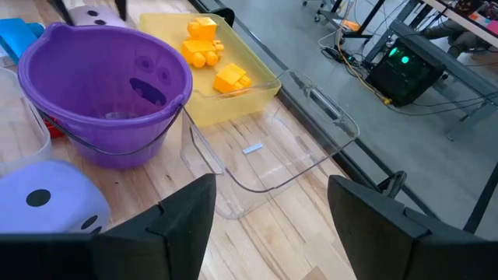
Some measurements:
How about the purple cup located at (105, 93), does it exceed 8 centimetres across? True or false? True.
